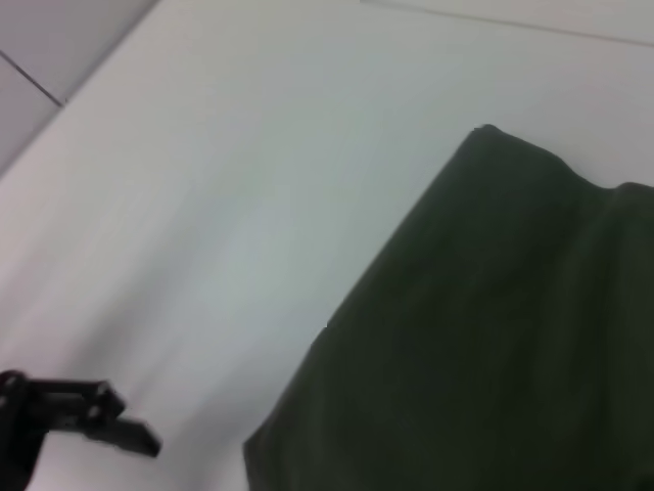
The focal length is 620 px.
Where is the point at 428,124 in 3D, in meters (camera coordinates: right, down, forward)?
(0.066, -0.084, 0.426)

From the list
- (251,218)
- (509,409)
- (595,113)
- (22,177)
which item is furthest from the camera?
(22,177)

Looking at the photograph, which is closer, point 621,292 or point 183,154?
point 621,292

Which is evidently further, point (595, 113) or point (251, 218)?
point (251, 218)

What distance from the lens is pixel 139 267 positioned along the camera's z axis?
488 millimetres

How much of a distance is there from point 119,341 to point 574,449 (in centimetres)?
32.4

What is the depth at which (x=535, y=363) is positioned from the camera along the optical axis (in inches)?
11.26

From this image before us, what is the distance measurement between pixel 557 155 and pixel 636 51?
105 mm

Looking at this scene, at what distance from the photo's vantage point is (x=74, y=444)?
42.8 cm

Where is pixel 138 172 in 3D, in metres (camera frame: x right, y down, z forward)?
(-0.173, -0.066, 0.554)

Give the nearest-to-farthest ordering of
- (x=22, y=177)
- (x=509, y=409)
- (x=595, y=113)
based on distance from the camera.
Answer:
(x=509, y=409), (x=595, y=113), (x=22, y=177)

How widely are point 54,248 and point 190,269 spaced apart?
172 mm

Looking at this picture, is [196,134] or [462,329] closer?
[462,329]

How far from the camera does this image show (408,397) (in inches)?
11.76

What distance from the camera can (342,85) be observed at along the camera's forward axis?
0.488m

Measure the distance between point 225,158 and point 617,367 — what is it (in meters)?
0.343

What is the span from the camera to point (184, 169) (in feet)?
1.726

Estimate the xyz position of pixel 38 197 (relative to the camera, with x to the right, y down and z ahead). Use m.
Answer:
(-0.287, -0.048, 0.608)

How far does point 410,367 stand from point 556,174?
126mm

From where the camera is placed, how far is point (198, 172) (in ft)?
1.691

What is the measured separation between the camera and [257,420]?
367 millimetres

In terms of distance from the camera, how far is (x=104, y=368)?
0.451 m

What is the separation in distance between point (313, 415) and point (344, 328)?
48mm
